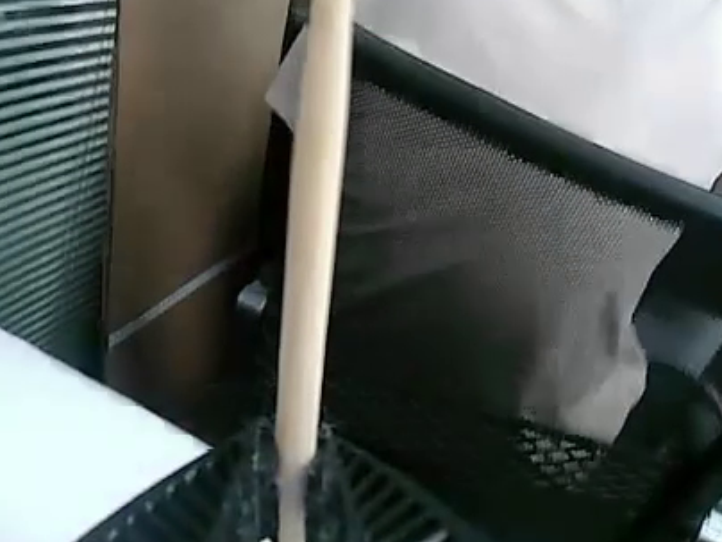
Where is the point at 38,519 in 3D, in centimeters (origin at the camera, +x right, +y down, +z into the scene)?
(-16.9, 13.0, 40.9)

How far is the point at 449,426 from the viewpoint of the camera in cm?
77.8

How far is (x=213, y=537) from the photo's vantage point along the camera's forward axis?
0.103 metres

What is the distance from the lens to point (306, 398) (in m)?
0.129

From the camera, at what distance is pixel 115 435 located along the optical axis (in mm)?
473

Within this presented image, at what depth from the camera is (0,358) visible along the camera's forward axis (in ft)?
1.624

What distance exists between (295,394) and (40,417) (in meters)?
0.388

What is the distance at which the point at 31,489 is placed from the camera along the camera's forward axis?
16.64 inches

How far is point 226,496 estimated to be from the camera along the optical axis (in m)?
0.111

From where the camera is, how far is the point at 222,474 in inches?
4.58

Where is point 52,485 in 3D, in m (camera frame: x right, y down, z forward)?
(-0.169, 0.117, 0.430)

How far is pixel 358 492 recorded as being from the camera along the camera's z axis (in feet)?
0.370

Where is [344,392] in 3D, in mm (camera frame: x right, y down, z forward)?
(-17, 122, 805)
